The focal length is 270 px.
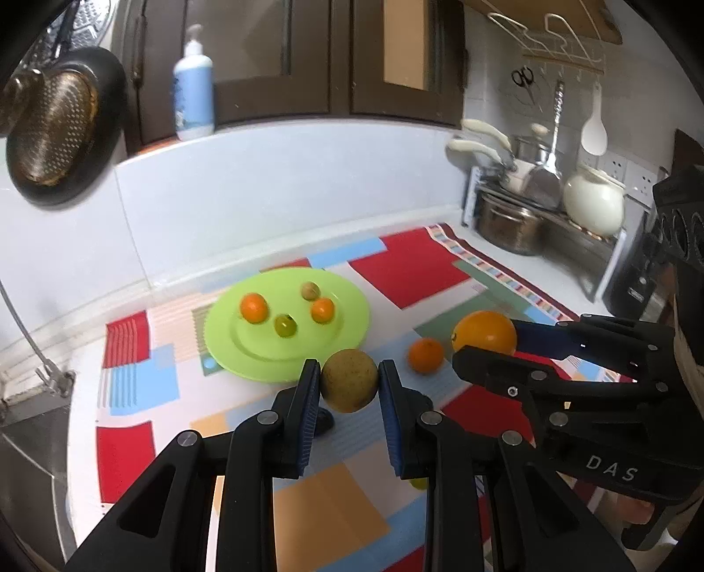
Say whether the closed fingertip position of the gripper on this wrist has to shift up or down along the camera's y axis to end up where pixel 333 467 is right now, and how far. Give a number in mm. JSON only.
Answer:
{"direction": "down", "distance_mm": 115}

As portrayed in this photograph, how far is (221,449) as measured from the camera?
6.8 centimetres

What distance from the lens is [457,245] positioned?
1.810 feet

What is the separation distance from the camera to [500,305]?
0.391 metres

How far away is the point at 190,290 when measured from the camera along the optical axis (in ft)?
1.239

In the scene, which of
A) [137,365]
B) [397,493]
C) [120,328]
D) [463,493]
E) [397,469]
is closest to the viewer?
[463,493]

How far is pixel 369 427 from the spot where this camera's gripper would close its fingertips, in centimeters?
14.1

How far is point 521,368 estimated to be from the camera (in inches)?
3.86

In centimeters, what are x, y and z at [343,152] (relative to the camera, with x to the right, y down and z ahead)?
(-0.9, -24.7, 41.0)

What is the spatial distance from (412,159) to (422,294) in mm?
288

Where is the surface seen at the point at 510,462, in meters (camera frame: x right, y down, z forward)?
(0.045, 0.046, 0.055)

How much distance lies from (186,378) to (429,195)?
1.910 ft

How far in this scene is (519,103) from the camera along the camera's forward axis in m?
0.454

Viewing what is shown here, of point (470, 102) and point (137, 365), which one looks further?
point (470, 102)

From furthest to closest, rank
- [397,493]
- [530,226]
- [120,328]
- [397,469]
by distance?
[530,226] → [120,328] → [397,493] → [397,469]

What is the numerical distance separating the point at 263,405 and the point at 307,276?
0.218 metres

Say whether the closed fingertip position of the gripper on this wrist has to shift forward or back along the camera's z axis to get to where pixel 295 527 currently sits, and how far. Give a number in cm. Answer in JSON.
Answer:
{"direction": "forward", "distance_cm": 2.7}

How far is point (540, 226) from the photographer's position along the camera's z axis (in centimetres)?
48.8

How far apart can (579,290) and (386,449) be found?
0.540 m

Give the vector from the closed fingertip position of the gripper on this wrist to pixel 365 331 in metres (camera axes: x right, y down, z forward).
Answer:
(0.020, 0.004, 0.189)

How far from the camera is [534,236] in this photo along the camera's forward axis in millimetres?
507

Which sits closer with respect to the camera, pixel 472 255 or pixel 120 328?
pixel 120 328

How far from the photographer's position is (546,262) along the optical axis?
526 millimetres

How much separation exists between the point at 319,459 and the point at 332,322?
180 millimetres

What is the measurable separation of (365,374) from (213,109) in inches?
16.09

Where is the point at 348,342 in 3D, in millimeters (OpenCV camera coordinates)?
(0, 51, 308)

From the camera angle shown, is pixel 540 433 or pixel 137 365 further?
pixel 137 365
